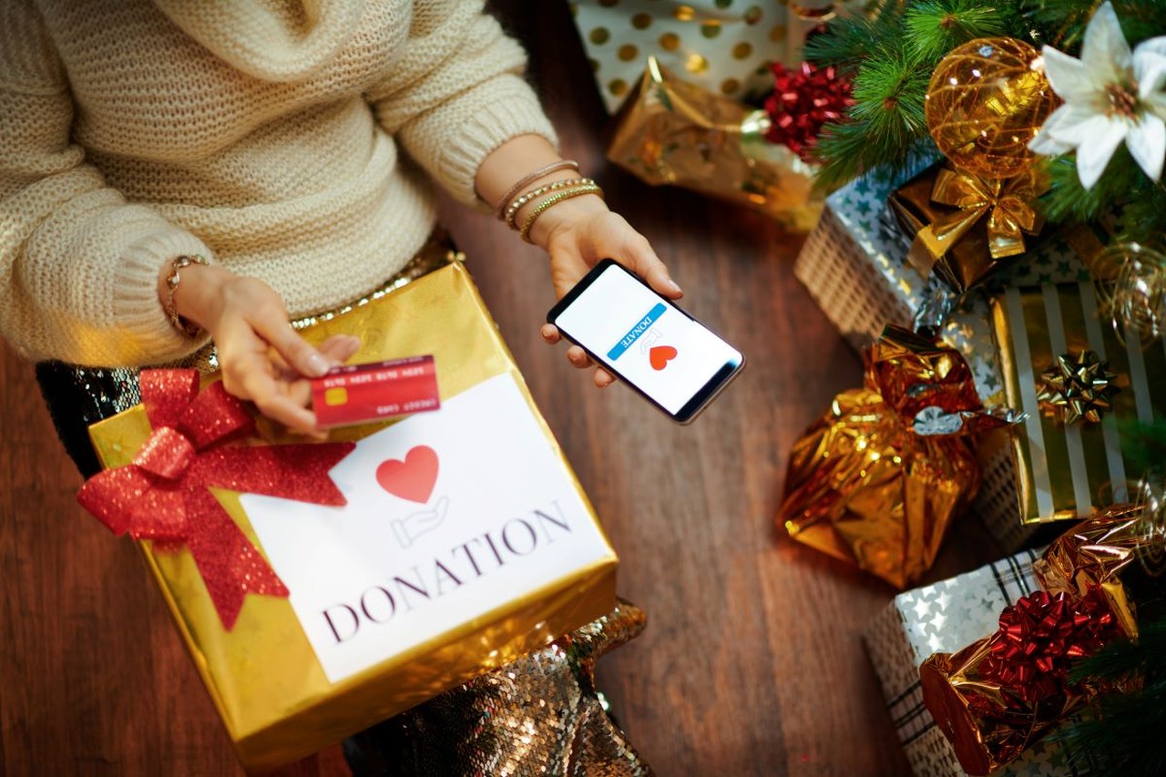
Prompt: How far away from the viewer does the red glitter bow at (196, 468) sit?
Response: approximately 85.9 centimetres

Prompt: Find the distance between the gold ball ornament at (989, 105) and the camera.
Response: approximately 91.9 centimetres

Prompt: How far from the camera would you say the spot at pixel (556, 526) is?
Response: approximately 85.3 centimetres

